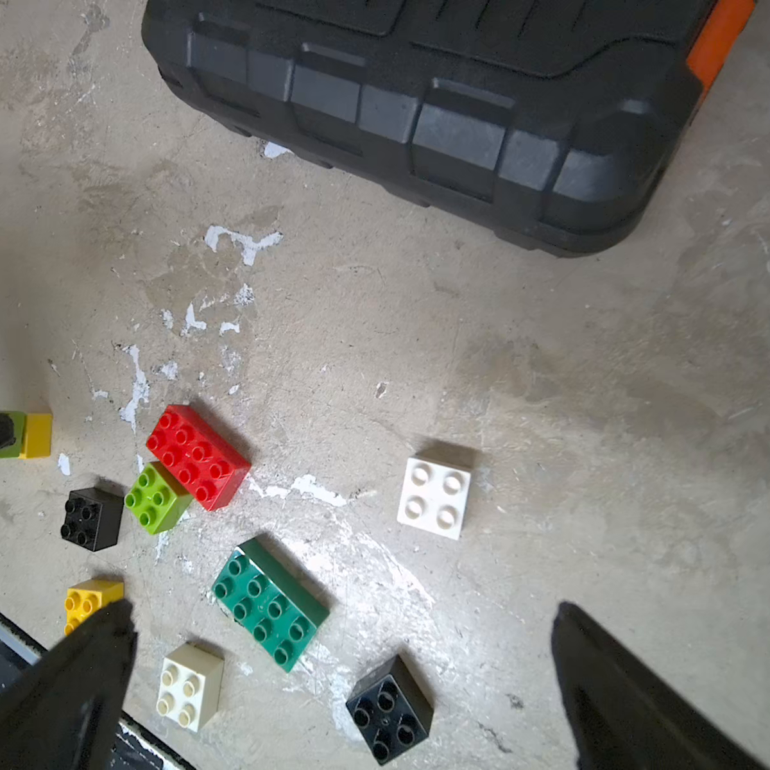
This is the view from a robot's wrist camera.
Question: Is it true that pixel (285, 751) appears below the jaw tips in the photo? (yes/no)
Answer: yes

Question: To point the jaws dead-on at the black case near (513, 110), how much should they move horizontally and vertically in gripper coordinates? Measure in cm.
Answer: right 6.6, then up 10.1

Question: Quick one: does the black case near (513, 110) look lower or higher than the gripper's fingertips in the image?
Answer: higher

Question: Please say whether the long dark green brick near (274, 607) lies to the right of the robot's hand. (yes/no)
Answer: no

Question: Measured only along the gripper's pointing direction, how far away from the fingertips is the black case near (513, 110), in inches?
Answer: 5.0

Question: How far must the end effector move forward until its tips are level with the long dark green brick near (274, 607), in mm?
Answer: 103

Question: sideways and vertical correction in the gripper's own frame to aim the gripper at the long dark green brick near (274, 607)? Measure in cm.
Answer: left 3.5, then down 12.7

